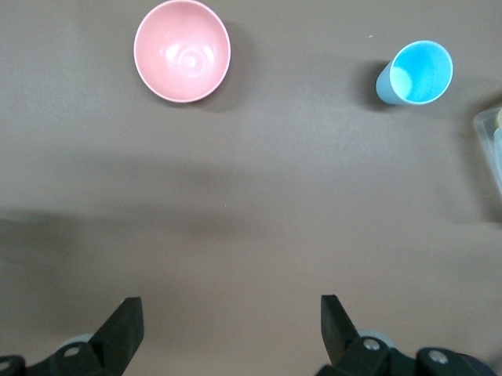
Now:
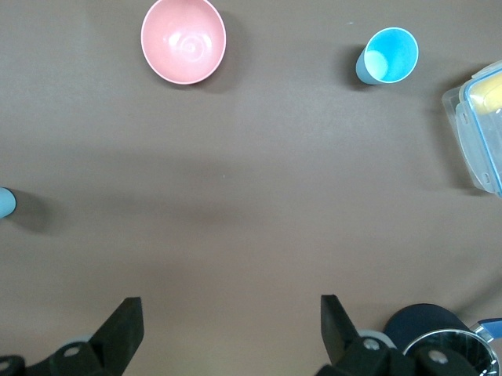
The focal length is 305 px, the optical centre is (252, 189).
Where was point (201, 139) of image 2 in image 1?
[200, 163]
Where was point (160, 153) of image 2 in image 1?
[154, 178]
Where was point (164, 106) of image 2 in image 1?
[159, 126]
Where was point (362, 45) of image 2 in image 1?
[385, 61]
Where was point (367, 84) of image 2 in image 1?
[389, 104]
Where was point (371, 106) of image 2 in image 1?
[393, 128]
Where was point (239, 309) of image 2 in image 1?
[241, 355]
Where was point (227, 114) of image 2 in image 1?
[230, 136]
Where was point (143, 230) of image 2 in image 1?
[134, 264]
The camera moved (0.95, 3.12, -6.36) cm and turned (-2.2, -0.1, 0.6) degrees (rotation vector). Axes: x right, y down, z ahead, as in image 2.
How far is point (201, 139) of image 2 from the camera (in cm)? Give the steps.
Same point in image 1: (200, 163)
Lens distortion: small
Corrected for the turn = (200, 163) rotated by (2.2, 0.1, -0.6) degrees = (200, 152)
Disparity in y = 152 − 139 = 13 px
Pixels from centre = 152 − 189 = -37 px
Depth = (focal length × move down − pixels from centre × move ahead) / disparity = (305 × 3.12 − (-37) × (-6.36)) / 13 = (951.6 − 235.32) / 13 = 716.28 / 13 = 55.1 cm
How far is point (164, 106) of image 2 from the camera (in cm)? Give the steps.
Same point in image 1: (159, 126)
Lens distortion: small
Corrected for the turn = (159, 126) rotated by (2.2, 0.1, -0.6) degrees = (158, 115)
Disparity in y = 115 − 106 = 9 px, too small to triangulate
Depth ≈ 53.9 cm
